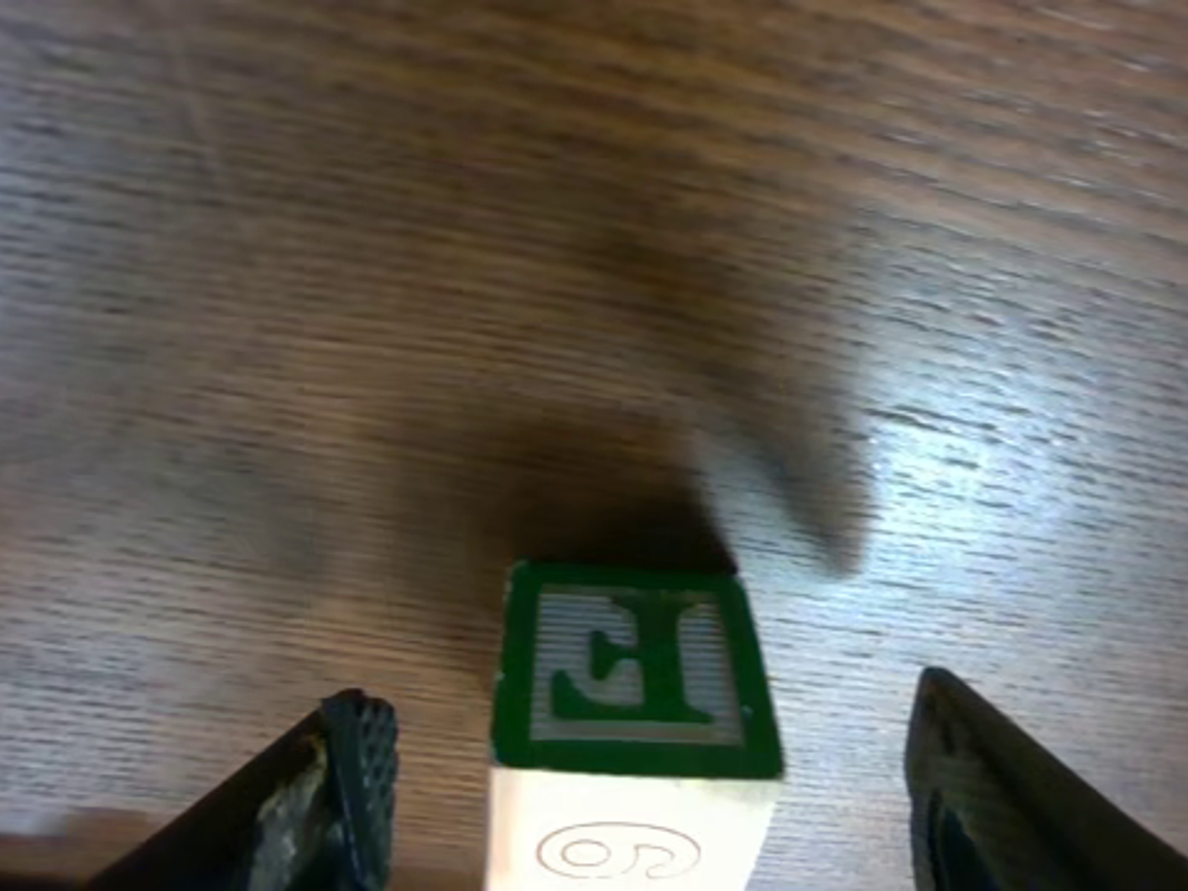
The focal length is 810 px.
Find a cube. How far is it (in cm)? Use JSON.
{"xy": [634, 780], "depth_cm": 7.8}
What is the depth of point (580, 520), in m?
0.100
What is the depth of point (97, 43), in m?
0.070
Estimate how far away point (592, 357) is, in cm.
8.8
